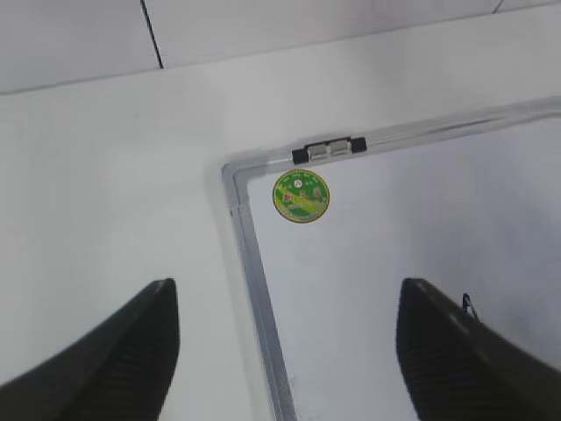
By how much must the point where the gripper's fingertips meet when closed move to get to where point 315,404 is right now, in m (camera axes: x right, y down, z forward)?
(0.026, 0.136, 0.230)

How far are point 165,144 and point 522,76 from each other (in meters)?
0.406

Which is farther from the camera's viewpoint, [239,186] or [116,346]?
[239,186]

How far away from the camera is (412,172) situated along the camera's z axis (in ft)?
1.436

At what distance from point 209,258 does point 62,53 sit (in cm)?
23.8

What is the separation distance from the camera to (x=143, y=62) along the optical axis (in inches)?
17.60

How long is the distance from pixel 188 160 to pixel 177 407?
0.712 ft

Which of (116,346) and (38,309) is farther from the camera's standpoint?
(38,309)

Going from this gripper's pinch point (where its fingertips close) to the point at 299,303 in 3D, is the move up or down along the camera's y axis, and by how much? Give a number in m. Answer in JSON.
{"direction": "down", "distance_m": 0.063}

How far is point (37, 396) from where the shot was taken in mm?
67

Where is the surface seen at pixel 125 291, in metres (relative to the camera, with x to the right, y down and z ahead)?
(-0.133, 0.082, 0.371)

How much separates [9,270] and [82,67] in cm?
20.4

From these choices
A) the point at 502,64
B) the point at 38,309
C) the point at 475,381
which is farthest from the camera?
the point at 502,64

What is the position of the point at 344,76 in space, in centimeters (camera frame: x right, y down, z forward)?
(7.1, -13.2, 47.6)

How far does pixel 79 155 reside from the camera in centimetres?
41.4

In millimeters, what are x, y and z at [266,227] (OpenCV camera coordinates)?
(-14, 29, 402)

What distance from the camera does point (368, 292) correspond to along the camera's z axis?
38.8 cm

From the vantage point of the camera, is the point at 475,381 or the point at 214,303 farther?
the point at 214,303

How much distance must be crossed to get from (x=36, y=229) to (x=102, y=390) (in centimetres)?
36.1

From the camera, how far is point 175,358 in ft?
0.380

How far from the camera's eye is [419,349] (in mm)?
104

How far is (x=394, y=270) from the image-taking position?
39.8 cm

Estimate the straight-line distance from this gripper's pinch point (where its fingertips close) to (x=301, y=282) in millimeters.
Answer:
270

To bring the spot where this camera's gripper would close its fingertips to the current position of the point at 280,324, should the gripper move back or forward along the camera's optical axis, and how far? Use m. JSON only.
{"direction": "forward", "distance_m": 0.250}

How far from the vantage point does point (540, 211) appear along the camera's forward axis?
0.434 metres

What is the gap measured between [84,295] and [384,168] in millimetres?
300

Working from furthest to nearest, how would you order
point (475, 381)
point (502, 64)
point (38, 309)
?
1. point (502, 64)
2. point (38, 309)
3. point (475, 381)
